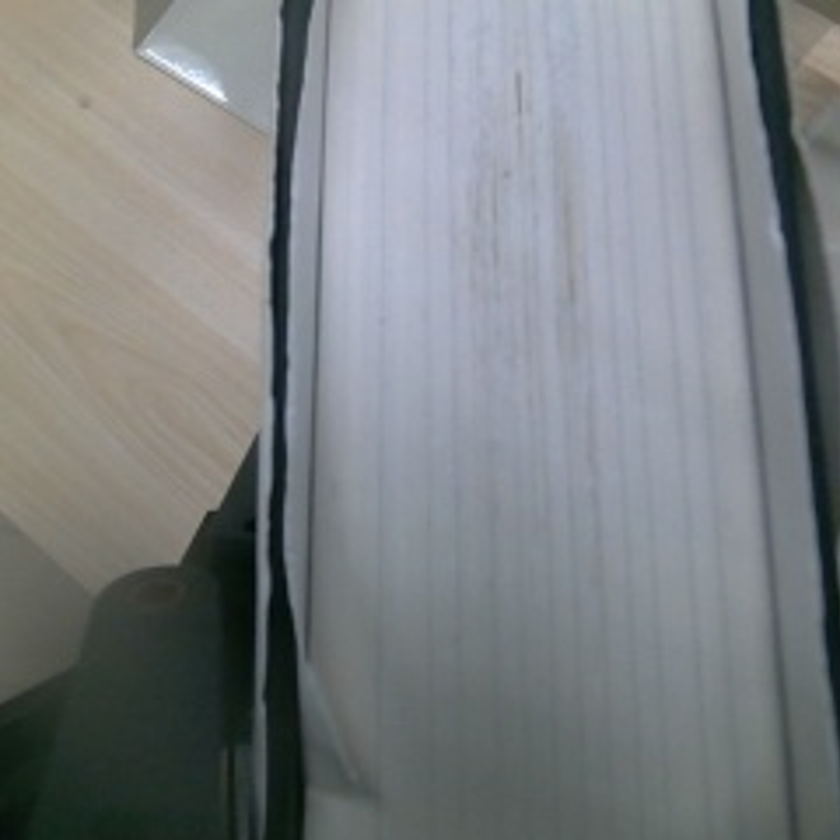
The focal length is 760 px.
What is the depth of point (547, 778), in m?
0.063
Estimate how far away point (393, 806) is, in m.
0.064
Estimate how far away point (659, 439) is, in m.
0.066
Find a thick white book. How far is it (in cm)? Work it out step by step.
Position in the image: (551, 575)
Opposite edges: (271, 420), (817, 420)
Apparent span = 817 − 271 = 546 px
Real span ≈ 4.8 cm
Depth = focal length × real span / apparent span = 760 × 4.8 / 546 = 6.7 cm
